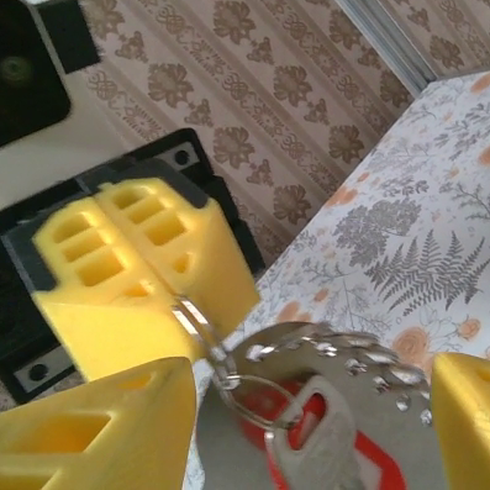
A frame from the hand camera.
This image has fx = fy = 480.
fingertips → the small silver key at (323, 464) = 31 millimeters.
